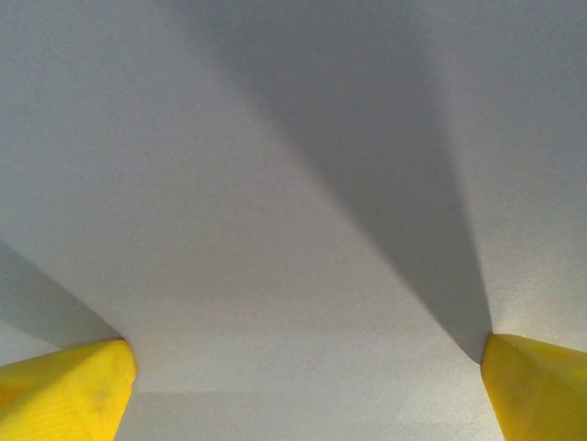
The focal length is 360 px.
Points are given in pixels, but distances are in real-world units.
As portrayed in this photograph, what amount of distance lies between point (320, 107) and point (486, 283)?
55mm

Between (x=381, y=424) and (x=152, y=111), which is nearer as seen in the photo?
(x=152, y=111)

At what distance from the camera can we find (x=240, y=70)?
6.4cm

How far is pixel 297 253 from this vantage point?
7.9cm

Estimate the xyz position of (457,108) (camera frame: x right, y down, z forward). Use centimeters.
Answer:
(3.0, -2.1, 6.7)

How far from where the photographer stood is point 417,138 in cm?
6.9

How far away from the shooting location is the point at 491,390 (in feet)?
0.289

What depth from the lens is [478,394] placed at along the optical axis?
9.7 centimetres

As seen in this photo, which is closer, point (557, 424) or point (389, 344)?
point (557, 424)

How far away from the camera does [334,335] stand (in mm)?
89

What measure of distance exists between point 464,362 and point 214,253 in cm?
7.0

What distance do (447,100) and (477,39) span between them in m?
0.011

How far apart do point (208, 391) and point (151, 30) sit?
0.086 m

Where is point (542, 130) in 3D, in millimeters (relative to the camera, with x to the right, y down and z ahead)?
(47, -17, 68)

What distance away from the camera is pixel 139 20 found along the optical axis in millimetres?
60

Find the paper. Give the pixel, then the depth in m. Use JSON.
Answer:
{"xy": [275, 184], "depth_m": 0.073}

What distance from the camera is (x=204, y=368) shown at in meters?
0.093

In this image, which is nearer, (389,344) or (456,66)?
(456,66)
